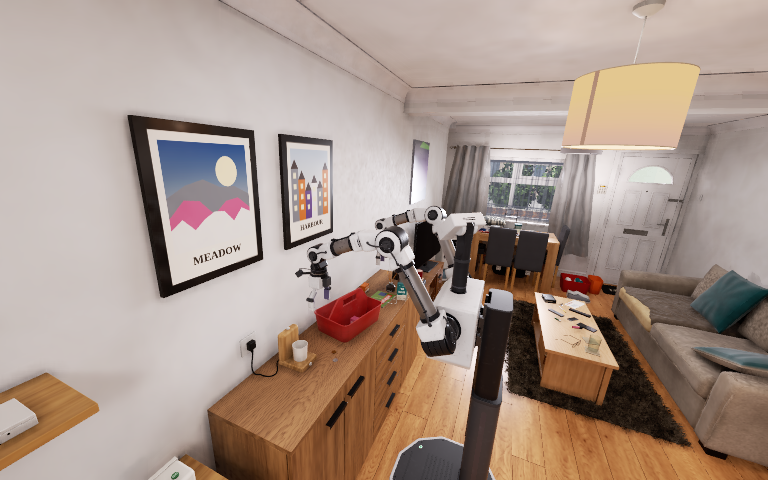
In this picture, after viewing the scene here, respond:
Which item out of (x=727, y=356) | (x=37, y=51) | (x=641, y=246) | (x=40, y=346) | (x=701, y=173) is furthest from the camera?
(x=641, y=246)

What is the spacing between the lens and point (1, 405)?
1.927 feet

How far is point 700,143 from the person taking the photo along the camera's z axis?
3964mm

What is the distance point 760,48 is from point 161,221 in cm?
267.7

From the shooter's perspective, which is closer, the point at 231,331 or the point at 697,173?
the point at 231,331

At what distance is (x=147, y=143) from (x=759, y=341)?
4121 mm

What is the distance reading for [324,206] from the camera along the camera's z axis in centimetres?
168.0

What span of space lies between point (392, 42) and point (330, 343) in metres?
1.636

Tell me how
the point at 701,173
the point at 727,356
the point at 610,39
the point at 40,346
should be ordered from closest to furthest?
the point at 40,346 < the point at 610,39 < the point at 727,356 < the point at 701,173

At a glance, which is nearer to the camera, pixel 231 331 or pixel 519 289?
pixel 231 331

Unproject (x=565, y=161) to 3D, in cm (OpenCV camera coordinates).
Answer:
(279.9, -121.1, 451.0)

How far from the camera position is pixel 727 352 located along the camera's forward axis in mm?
2005

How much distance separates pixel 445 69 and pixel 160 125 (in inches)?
68.02

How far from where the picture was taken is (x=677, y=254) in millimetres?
4214

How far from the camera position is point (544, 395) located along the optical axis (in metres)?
2.406

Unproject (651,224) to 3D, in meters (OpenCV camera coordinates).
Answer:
(4.007, -0.232, 4.380)

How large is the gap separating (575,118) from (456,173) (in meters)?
4.100

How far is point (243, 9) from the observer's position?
1.047 m

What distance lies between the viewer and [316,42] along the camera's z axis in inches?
55.85

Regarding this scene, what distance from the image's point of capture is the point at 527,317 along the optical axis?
362.7 cm

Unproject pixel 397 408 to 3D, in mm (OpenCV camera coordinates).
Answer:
(103, 1287, 2233)

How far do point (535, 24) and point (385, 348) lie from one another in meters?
1.826

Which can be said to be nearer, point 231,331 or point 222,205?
point 222,205
